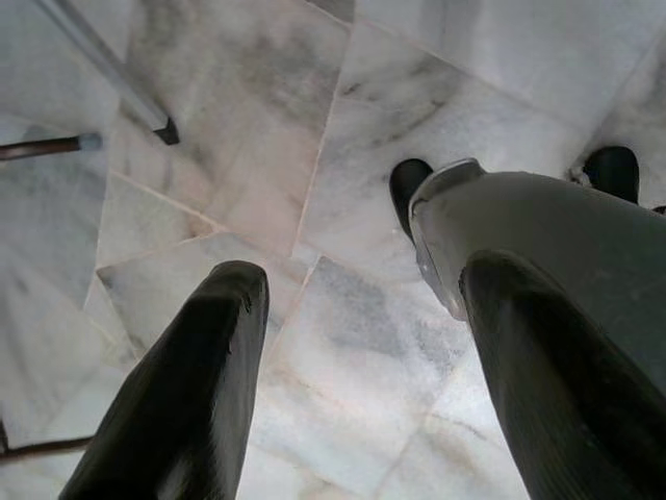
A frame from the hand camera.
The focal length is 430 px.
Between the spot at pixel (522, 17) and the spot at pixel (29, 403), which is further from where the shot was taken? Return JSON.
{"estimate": "spot at pixel (29, 403)"}
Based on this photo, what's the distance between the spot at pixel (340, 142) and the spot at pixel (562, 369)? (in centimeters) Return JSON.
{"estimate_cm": 56.2}
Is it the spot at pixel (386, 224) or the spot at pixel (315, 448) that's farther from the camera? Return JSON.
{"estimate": "spot at pixel (315, 448)"}
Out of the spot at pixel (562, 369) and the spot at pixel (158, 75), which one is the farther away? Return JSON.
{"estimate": "spot at pixel (158, 75)"}
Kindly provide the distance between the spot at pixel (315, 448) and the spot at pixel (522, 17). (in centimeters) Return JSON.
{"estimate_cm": 70.9}
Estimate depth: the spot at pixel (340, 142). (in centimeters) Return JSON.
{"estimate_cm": 59.8}
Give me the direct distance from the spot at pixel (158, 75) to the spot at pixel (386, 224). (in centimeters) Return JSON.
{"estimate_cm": 39.4}
